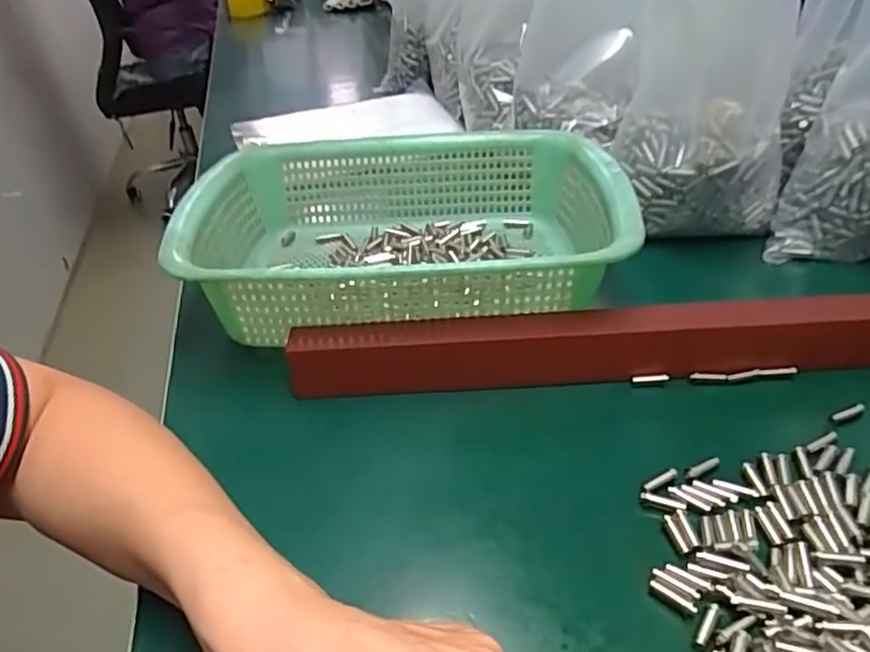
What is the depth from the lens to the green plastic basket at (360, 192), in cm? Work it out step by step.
Opposite edges: (158, 255), (643, 219)
True span parallel to the image plane ≈ 35.7 cm
Apparent span = √((643 − 158)² + (255 − 219)²) = 486 px
Focal length ≈ 640 px
Depth = focal length × true span ÷ apparent span = 640 × 35.7 ÷ 486 = 47.0 cm
